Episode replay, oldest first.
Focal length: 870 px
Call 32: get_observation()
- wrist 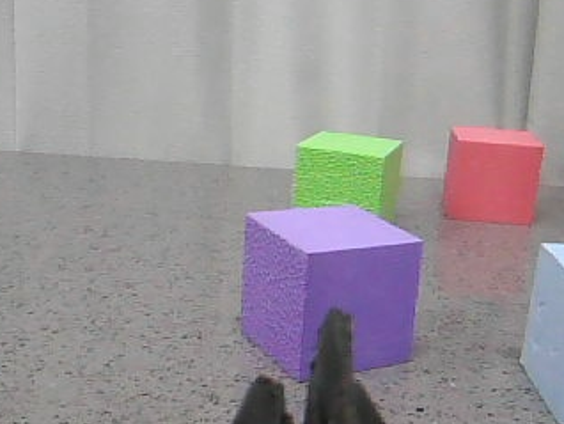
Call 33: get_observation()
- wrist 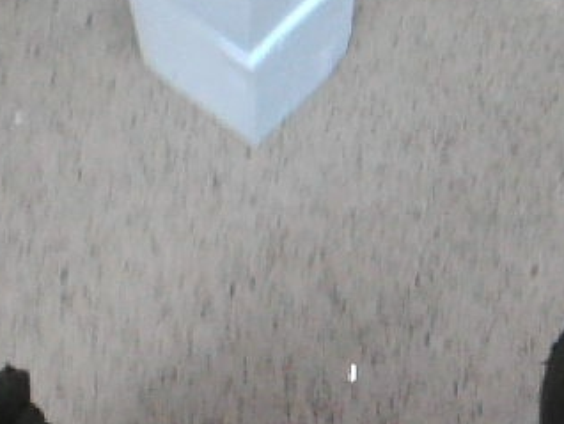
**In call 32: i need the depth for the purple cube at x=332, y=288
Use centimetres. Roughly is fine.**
37 cm

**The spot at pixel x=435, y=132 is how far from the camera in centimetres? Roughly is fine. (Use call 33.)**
35 cm

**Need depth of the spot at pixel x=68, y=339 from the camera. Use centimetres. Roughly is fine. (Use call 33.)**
31 cm

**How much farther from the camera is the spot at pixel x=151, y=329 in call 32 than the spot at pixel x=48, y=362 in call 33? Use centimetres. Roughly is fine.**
11 cm

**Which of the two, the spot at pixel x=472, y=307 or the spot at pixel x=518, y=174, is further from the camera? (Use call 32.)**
The spot at pixel x=518, y=174

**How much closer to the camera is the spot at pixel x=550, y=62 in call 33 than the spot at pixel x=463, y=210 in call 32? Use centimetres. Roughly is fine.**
27 cm

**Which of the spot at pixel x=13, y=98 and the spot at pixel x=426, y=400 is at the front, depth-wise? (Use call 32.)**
The spot at pixel x=426, y=400

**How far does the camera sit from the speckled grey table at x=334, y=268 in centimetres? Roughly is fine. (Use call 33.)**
33 cm

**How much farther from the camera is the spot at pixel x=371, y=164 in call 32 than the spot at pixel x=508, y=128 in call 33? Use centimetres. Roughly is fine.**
20 cm

